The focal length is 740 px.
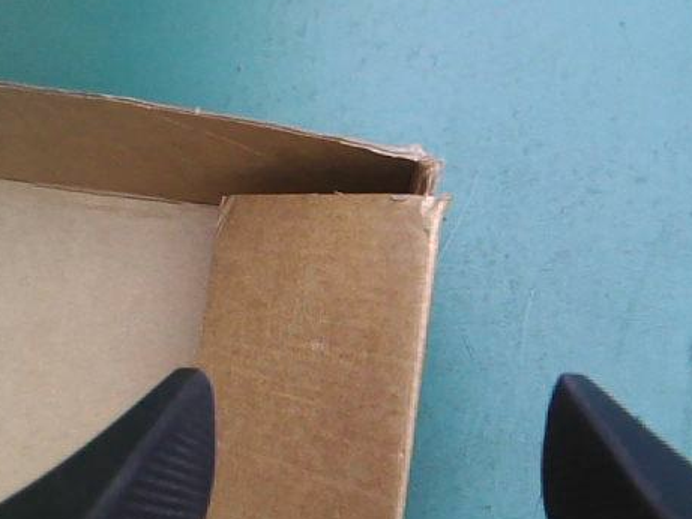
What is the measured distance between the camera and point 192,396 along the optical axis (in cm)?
10.9

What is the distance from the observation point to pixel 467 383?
1.023 feet

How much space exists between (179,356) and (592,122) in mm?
202

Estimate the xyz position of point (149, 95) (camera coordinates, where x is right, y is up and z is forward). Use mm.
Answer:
(-85, 71, 322)

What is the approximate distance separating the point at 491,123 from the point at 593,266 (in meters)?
0.075

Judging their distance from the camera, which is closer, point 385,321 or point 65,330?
point 385,321

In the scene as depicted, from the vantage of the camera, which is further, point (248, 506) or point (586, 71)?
point (586, 71)

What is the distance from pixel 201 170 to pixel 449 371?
0.132m

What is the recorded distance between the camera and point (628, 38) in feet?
1.044

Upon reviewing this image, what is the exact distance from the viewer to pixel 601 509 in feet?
0.318

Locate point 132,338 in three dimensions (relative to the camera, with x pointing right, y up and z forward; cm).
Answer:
(-8.8, -3.2, 31.3)

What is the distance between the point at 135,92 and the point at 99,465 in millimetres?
259

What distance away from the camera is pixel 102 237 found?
31.4 cm

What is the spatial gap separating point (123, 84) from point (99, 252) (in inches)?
2.89

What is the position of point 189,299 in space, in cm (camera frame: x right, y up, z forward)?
(-6.5, -1.6, 31.4)

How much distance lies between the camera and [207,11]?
32.3 cm

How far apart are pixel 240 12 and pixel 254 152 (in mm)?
115

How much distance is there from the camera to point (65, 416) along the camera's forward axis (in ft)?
1.021

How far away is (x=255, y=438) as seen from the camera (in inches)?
9.38

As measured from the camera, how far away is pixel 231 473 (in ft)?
0.793
